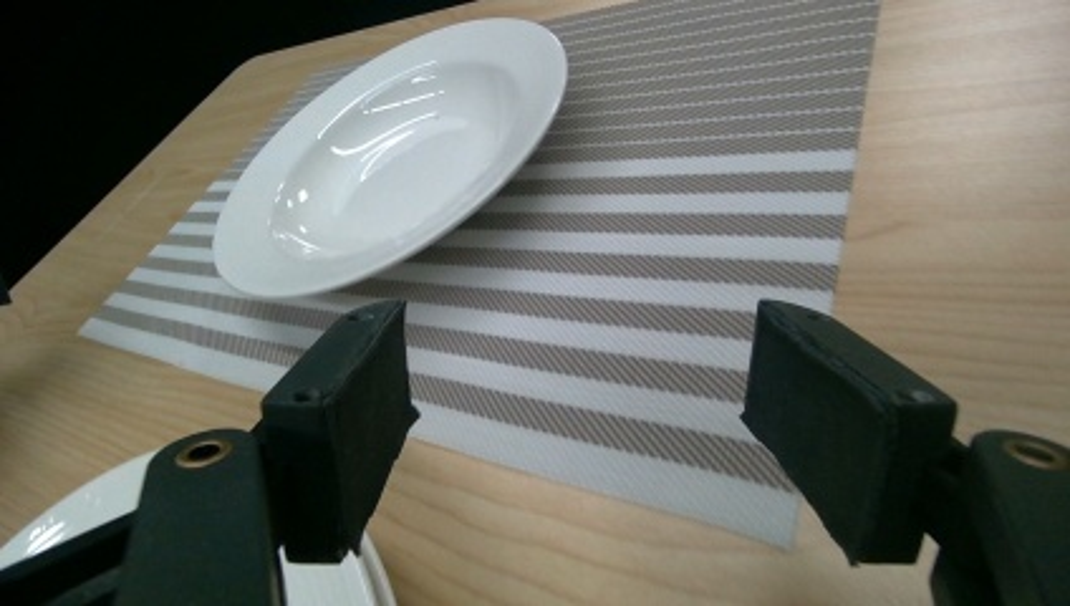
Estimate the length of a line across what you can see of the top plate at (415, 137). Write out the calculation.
True span ≈ 20.2 cm
Opposite edges: (222, 275), (557, 41)
Span in the image = √((557 − 222)² + (275 − 41)²) = 409 px
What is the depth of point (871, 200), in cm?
19.2
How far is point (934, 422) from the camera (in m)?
0.07
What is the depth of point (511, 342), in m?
0.22
